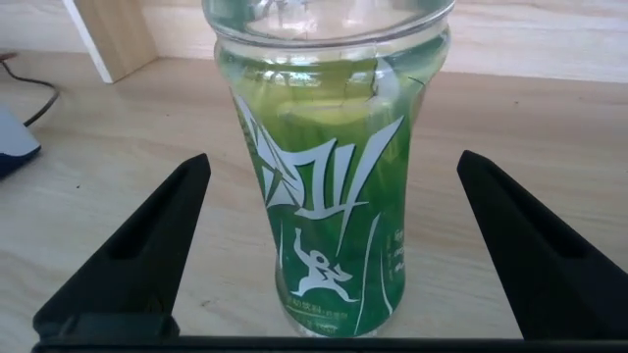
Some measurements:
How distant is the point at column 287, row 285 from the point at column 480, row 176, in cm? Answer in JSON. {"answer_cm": 9.2}
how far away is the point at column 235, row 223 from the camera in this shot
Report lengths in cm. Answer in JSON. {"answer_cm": 23.6}
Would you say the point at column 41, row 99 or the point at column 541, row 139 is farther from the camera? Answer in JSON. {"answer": "point at column 41, row 99"}
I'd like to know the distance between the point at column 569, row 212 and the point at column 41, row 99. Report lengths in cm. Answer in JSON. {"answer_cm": 59.1}
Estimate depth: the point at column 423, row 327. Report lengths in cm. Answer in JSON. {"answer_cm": 17.2}
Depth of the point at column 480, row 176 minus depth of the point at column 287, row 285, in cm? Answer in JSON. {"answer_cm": -3.8}
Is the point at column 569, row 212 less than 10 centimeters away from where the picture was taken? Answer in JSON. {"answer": false}
